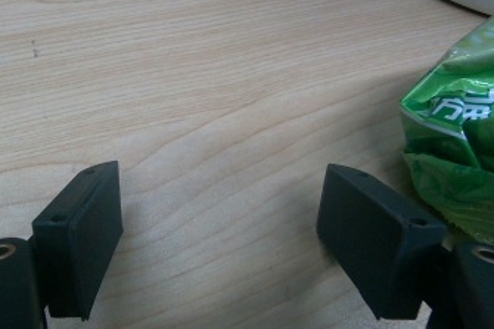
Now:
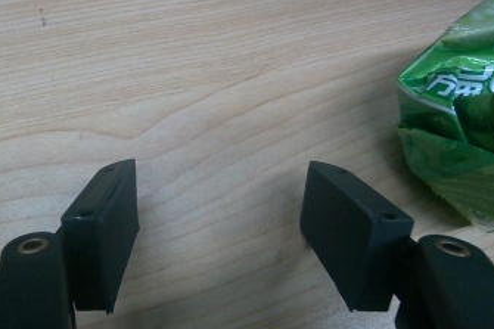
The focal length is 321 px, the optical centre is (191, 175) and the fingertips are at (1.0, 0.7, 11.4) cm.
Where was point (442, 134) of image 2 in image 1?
[452, 159]
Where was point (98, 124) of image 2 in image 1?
[91, 156]
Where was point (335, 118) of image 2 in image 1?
[336, 144]
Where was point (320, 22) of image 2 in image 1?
[315, 48]
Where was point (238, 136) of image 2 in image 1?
[237, 165]
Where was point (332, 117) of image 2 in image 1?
[333, 142]
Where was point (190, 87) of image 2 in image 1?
[186, 116]
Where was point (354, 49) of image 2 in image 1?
[351, 73]
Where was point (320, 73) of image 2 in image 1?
[318, 98]
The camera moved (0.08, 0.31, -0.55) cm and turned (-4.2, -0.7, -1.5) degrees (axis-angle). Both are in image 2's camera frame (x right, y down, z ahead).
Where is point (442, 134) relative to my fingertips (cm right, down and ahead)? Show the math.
Same point in image 1: (452, 159)
Lens distortion: small
Without the rotation = (452, 159) rotated by (4.2, 0.7, 1.5) degrees = (461, 142)
Shift in x = 461 - 442 = 19 px
Pixels from centre = 461 - 191 = 270 px
Depth = (focal length * move right - pixels from centre * move ahead) / shift = (321 * 0.08 - 270 * (-0.55)) / 19 = (25.68 - (-148.5)) / 19 = 174.18 / 19 = 9.2 cm
Right of the camera = (x - centre x) * depth / focal length = (442 - 191) * 9.2 / 321 = 7.2 cm
Down from the camera = (y - centre y) * depth / focal length = (134 - 175) * 9.2 / 321 = -1.2 cm
From the fingertips = (right, down, depth) - fingertips = (7.2, -1.2, 9.2) - (1.0, 0.7, 11.4) = (6.2, -1.9, -2.2) cm
If I closed now, would that point be between the fingertips? no
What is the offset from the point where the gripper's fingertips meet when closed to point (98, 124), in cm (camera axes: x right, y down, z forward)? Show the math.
Same point in image 1: (91, 156)
Lens distortion: small
Without the rotation = (91, 156) rotated by (4.2, 0.7, 1.5) degrees = (95, 130)
Shift in y = 130 - 124 = 6 px, too small to triangulate
Depth ~ 12.4 cm
Right of the camera = (x - centre x) * depth / focal length = (98 - 191) * 12.4 / 321 = -3.6 cm
Down from the camera = (y - centre y) * depth / focal length = (124 - 175) * 12.4 / 321 = -2.0 cm
From the fingertips = (right, down, depth) - fingertips = (-3.6, -2.0, 12.4) - (1.0, 0.7, 11.4) = (-4.6, -2.7, 1.0) cm
If I closed now, would that point be between the fingertips? no
